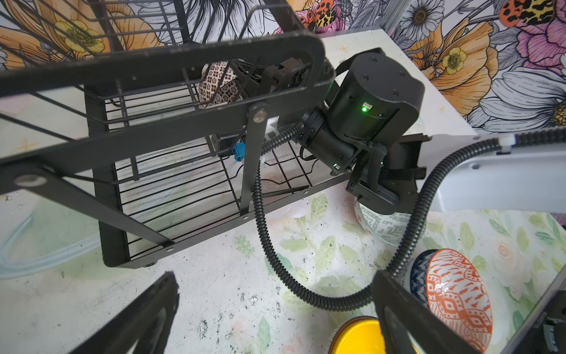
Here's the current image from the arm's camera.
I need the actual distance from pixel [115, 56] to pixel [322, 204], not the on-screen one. Somewhere around 338 mm.
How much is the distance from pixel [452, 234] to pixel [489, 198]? Around 276 mm, point to point.
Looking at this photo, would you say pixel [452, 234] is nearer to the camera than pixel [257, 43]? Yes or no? No
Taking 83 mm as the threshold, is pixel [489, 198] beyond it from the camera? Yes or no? Yes
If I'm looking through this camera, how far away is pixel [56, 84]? Approximately 61 mm.
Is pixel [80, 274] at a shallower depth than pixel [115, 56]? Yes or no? No
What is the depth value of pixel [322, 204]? I'd say 358 mm.
